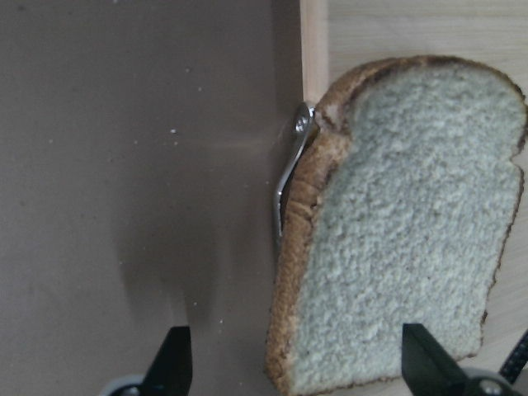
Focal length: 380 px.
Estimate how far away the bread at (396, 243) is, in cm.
15.3
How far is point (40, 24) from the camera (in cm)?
11.1
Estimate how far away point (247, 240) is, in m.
0.155
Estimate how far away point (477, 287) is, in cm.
17.4
